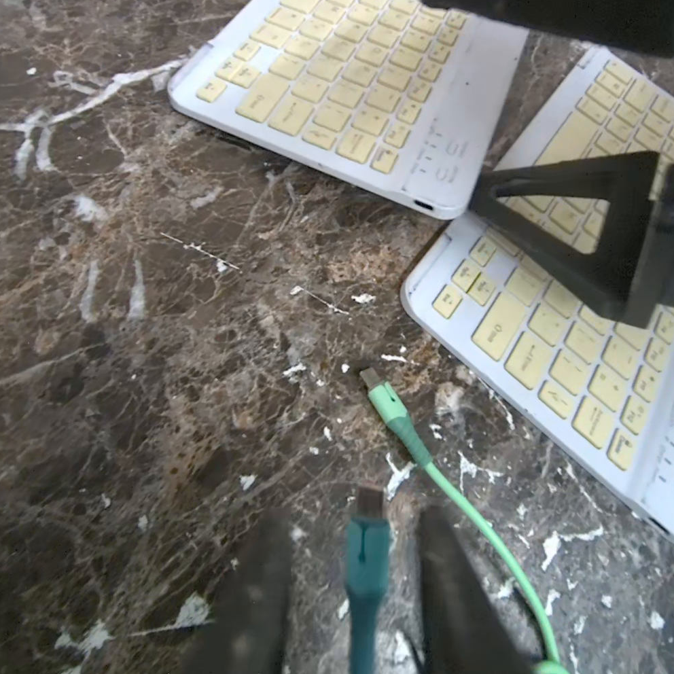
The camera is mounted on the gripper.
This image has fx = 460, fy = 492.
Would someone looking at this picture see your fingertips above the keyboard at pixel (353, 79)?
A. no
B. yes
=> A
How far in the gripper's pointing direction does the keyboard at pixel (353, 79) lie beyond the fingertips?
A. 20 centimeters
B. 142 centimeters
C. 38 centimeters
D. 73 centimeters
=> A
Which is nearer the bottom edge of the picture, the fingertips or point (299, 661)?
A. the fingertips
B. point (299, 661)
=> B
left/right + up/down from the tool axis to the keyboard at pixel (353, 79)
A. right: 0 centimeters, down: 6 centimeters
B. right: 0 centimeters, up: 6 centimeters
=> B
